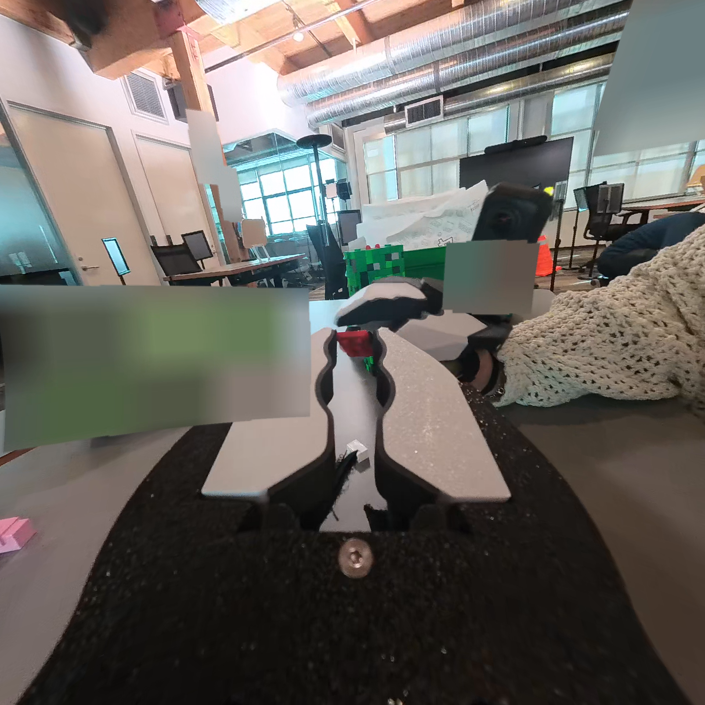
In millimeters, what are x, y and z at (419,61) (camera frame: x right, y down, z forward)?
(853, -3710, 3766)

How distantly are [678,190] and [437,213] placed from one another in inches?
276.03

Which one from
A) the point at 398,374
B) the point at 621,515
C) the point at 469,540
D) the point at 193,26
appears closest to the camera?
the point at 469,540

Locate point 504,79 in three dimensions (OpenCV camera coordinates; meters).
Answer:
(2.454, -4.419, 4.781)

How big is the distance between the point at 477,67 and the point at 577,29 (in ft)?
3.60

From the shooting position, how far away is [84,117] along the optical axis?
3.22 m

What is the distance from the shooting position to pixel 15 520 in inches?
7.74

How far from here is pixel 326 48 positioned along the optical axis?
436.6cm

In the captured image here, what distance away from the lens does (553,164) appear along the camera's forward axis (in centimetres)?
469.6

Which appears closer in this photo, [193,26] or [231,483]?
[231,483]

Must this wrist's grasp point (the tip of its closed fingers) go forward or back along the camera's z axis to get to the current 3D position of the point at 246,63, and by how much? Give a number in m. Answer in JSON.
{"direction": "forward", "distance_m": 3.787}

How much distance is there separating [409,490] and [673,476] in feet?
0.73

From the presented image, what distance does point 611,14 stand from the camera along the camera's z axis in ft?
11.10

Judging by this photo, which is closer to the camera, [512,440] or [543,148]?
[512,440]

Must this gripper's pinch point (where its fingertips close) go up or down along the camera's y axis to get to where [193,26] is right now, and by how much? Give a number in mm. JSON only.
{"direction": "up", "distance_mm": 3075}

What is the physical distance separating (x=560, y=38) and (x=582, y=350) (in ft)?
18.57

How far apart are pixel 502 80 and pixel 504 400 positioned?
6764 millimetres

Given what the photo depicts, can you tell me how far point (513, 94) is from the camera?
16.113 ft

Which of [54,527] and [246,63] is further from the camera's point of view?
[246,63]

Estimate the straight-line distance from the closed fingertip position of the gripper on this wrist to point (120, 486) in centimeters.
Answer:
23.7

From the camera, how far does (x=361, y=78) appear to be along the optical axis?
3.97m

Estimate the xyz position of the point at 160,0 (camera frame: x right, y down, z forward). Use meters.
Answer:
(-1.748, -3.210, 2.695)

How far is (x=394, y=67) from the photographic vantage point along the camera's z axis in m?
3.84

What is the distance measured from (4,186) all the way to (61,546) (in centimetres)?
427.7

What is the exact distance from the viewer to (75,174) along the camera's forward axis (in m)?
3.19

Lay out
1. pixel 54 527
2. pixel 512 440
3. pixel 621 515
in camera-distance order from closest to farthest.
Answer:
pixel 512 440, pixel 621 515, pixel 54 527

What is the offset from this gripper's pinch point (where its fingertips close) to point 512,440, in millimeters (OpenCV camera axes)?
(40, 32, -69)
